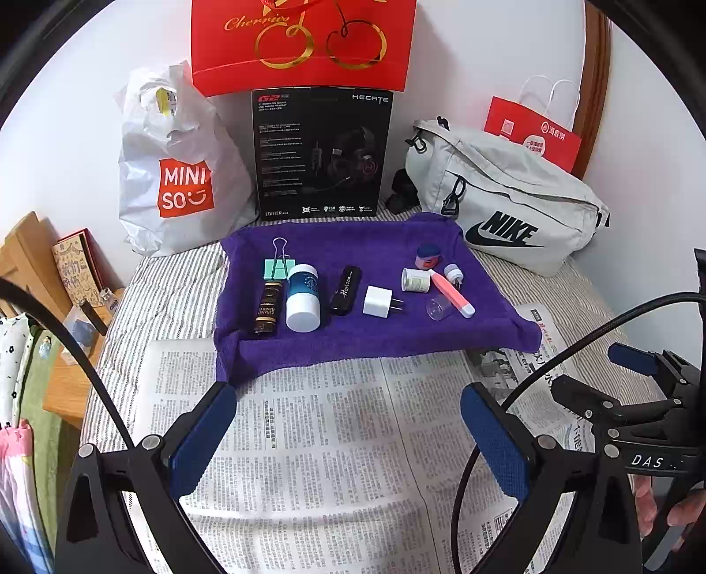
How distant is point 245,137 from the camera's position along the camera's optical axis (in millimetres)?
353

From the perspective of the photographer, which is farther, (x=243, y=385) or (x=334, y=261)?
(x=334, y=261)

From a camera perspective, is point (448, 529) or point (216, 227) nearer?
point (448, 529)

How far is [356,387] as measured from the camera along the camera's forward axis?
0.26 metres

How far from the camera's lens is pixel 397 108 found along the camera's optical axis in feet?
1.33

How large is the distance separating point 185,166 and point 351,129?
24.9cm

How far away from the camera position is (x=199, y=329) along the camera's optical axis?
29.2 cm

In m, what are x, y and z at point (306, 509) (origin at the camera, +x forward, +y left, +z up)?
(0.173, 0.034, -0.166)

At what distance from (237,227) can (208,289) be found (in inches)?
5.41

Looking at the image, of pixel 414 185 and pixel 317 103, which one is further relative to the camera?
pixel 414 185

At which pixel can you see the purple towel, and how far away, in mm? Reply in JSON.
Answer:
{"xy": [375, 336], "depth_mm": 259}

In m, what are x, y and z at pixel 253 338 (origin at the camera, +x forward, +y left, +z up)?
(0.273, 0.100, -0.034)

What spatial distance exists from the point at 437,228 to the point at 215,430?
0.41 metres

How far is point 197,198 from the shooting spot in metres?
0.31

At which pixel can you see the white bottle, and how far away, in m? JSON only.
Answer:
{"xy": [302, 297], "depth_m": 0.281}

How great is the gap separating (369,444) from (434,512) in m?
0.09

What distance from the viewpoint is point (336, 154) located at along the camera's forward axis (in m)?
0.38

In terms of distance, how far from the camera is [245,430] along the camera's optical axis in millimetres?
219

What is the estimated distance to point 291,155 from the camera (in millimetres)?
369
